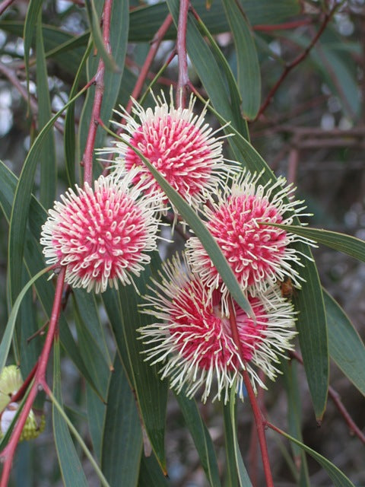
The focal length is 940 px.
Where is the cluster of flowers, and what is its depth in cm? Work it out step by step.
Location: (189, 278)
Edges: (121, 114), (262, 386)
Span in the image = sqrt((262 - 121)^2 + (386 - 114)^2) = 306 px
Actual span: about 11.6 cm
Depth = focal length * actual span / span in the image = 940 * 11.6 / 306 = 35.6 cm
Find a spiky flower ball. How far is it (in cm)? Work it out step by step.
Location: (210, 335)
Edges: (144, 312), (290, 348)
Span in the image = sqrt((290 - 144)^2 + (348 - 312)^2) = 150 px
Actual span: about 5.8 cm
Depth = focal length * actual span / span in the image = 940 * 5.8 / 150 = 36.3 cm
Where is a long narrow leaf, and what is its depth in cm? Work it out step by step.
Location: (303, 298)
Edges: (214, 109), (321, 417)
Span in the image = sqrt((321 - 214)^2 + (417 - 109)^2) = 326 px
Actual span: about 13.1 cm
Depth = focal length * actual span / span in the image = 940 * 13.1 / 326 = 37.8 cm
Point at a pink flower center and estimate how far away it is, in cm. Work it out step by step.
Location: (211, 329)
Edges: (170, 309), (254, 349)
Span in the image = sqrt((254 - 170)^2 + (349 - 309)^2) = 93 px
Actual span: about 3.6 cm
Depth = focal length * actual span / span in the image = 940 * 3.6 / 93 = 36.4 cm
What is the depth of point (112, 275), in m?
0.343
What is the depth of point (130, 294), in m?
0.389
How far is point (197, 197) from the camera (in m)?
0.360
